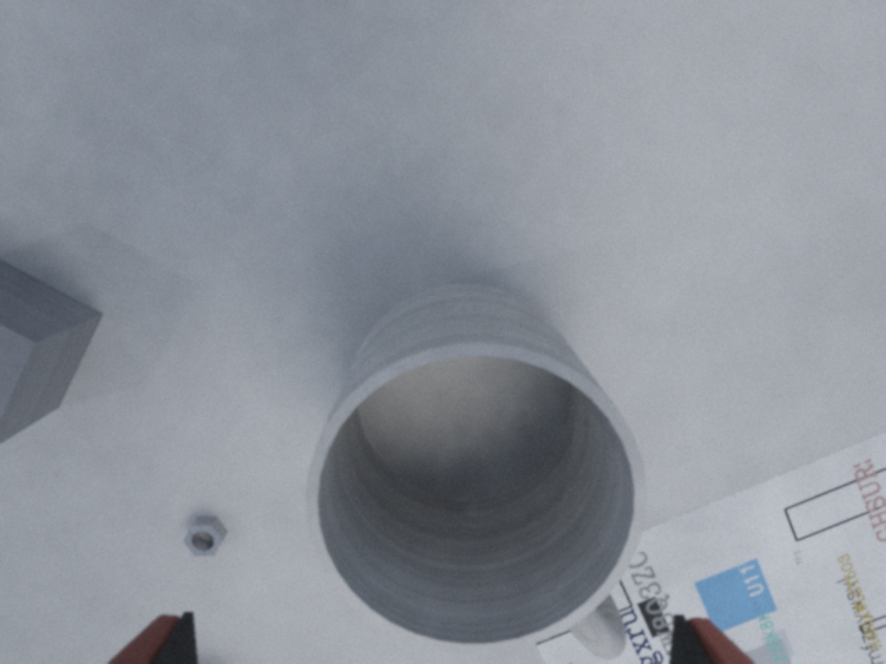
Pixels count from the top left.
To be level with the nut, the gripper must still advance 12.4 cm.
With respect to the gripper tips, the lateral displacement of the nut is 8.9 cm left.
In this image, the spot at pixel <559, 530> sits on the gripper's right.
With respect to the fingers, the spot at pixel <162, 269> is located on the left.
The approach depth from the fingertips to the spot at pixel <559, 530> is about 7.9 cm.
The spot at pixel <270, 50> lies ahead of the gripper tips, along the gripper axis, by 12.7 cm.
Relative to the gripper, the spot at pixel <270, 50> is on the left.
